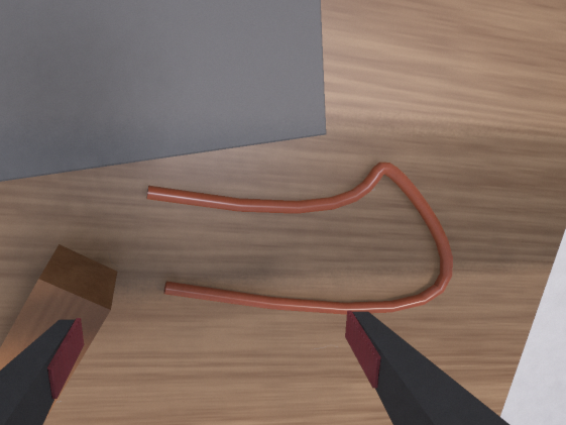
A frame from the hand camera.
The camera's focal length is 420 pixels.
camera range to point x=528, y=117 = 26 cm
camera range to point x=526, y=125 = 26 cm
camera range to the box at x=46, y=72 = 14 cm
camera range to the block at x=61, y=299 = 16 cm
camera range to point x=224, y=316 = 23 cm
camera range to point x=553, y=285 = 133 cm
